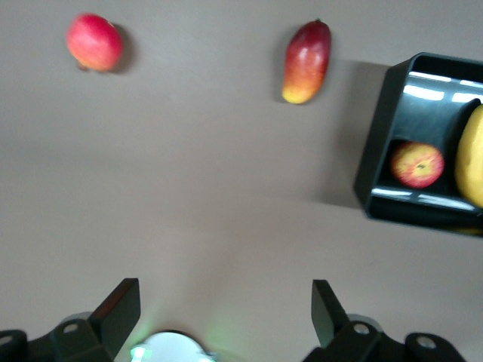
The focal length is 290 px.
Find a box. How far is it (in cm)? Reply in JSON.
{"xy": [432, 92], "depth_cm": 48.1}
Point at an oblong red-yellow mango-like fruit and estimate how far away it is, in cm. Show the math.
Location: (307, 56)
Opposite edges: (285, 59), (328, 64)
Apparent size = √((328 - 285)² + (64 - 59)²) = 43 px
True size ≈ 6.4 cm
Depth = focal length × true size / apparent size = 290 × 6.4 / 43 = 43.2 cm
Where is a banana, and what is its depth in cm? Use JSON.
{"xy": [469, 165], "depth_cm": 47.3}
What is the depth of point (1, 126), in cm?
55.2
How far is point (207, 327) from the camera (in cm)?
66.6
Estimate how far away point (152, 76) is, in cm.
50.4
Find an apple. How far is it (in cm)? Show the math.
Location: (416, 161)
Opposite edges: (413, 187), (421, 142)
Apparent size = √((421 - 413)² + (187 - 142)²) = 46 px
True size ≈ 7.1 cm
Depth = focal length × true size / apparent size = 290 × 7.1 / 46 = 44.8 cm
